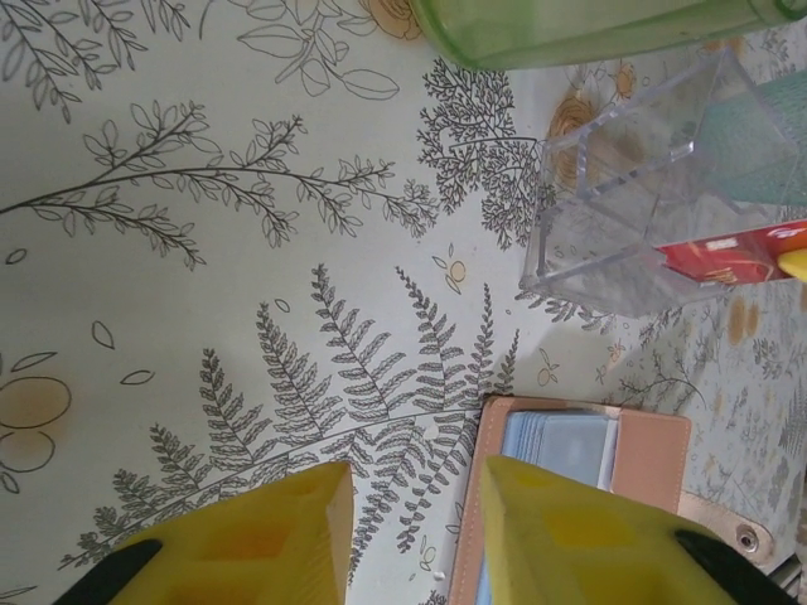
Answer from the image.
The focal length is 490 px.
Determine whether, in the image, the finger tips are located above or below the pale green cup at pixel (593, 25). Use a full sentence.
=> The finger tips appear below the pale green cup at pixel (593, 25) in the image.
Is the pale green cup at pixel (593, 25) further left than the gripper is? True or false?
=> false
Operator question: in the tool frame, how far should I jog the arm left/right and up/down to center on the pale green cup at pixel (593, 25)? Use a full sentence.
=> The in-plane displacement from the gripper axis to the pale green cup at pixel (593, 25) amounts to 1.7 inches to the right and 3.2 inches up.
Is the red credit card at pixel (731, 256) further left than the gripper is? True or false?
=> false
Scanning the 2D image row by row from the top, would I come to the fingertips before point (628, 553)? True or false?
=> True.
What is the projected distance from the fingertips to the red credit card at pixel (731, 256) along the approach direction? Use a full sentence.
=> The forward offset of the red credit card at pixel (731, 256) from the gripper's fingertips along the gripper's axis is 4.0 inches.
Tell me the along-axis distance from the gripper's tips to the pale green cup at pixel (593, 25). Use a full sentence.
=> Along where the gripper points, the separation between its tips and the pale green cup at pixel (593, 25) is 2.7 inches.
